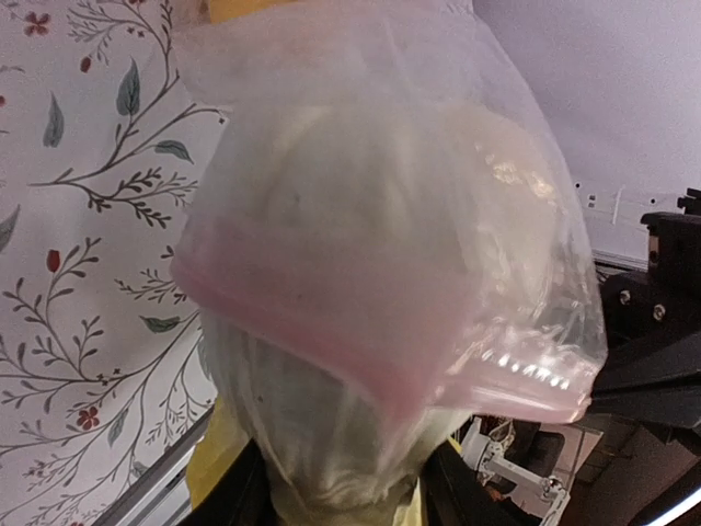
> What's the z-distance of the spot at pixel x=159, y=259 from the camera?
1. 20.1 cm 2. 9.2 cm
1
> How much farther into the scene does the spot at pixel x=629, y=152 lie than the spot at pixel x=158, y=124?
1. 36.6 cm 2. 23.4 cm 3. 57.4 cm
1
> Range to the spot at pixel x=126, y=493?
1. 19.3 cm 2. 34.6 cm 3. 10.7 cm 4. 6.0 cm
1
